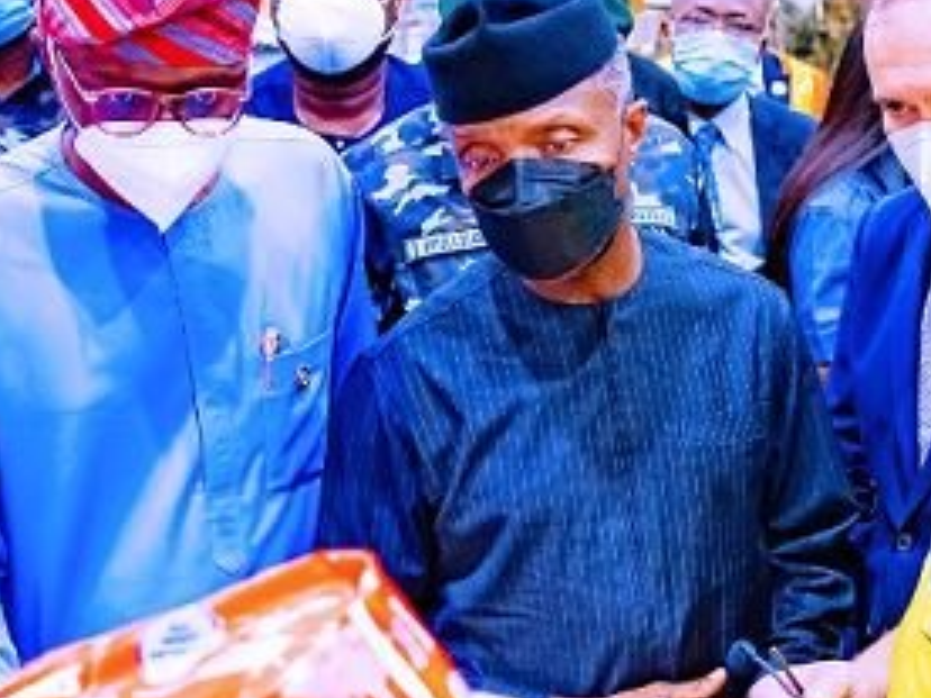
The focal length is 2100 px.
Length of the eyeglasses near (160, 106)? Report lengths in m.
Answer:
0.14 m
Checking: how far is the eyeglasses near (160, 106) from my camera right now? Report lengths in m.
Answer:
1.79 m
